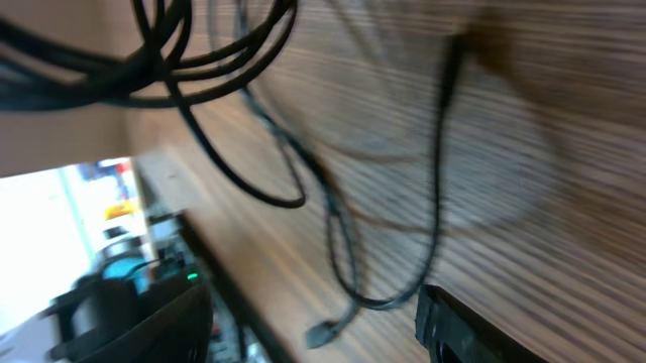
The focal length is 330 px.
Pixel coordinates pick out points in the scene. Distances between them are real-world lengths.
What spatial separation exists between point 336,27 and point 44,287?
98.07 inches

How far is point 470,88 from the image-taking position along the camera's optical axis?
0.351 ft

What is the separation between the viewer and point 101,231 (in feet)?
6.206

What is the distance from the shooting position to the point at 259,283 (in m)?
0.318

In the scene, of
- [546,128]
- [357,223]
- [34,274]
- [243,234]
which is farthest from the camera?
[34,274]

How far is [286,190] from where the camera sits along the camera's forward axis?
0.225m

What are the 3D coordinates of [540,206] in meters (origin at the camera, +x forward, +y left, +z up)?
(0.100, -0.068, -0.008)

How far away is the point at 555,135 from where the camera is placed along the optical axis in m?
0.092

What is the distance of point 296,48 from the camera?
174 millimetres

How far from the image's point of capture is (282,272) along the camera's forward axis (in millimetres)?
268

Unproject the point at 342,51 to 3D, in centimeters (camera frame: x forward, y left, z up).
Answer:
(14.8, -1.0, 5.8)

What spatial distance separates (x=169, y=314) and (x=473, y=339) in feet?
0.212

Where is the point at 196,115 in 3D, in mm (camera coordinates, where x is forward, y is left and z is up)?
(330, 125, 66)

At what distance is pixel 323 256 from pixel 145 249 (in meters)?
2.212

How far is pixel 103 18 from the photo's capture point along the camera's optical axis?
1.989 ft

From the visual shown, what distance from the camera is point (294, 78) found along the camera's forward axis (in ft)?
0.597

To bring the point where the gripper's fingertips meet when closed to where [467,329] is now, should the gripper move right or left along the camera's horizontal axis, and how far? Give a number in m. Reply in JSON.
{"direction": "right", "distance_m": 0.031}

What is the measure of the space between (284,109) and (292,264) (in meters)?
0.118

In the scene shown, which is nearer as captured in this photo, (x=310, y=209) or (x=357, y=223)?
(x=357, y=223)

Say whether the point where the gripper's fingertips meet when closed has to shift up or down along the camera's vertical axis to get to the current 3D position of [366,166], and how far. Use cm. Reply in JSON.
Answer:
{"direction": "up", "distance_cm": 4.1}

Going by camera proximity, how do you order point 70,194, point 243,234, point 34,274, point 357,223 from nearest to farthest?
1. point 357,223
2. point 243,234
3. point 70,194
4. point 34,274

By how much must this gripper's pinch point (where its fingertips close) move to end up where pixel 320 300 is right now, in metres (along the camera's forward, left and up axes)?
(0.134, -0.001, -0.050)

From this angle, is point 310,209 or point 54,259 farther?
point 54,259

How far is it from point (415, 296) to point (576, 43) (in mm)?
116

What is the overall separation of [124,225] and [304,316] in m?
2.048

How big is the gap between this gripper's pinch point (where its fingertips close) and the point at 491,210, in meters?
0.067

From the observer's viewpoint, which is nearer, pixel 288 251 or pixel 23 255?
pixel 288 251
